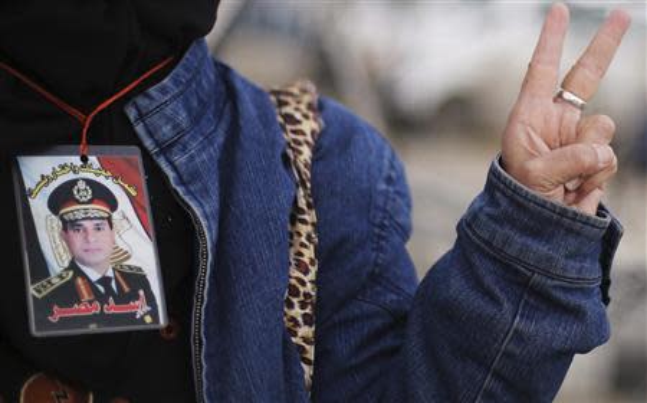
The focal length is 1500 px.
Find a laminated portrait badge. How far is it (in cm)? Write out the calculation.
Position in the image: (88, 242)
Edges: (68, 147), (105, 331)
Size in pixels = sqrt((105 - 68)^2 + (331 - 147)^2) = 188 px
True size ≈ 13.0 cm
Depth = focal length * true size / size in pixels = 1500 * 13.0 / 188 = 103.7 cm
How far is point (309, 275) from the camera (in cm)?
110.3
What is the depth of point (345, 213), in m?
1.142
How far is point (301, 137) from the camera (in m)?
1.153
